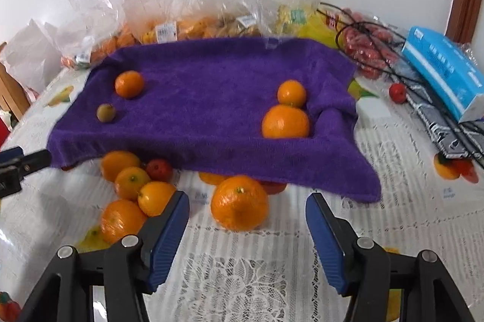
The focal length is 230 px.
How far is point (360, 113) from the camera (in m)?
0.25
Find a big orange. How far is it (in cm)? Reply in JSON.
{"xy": [238, 202], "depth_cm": 15.2}
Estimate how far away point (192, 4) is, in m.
0.34
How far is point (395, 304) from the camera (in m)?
0.11
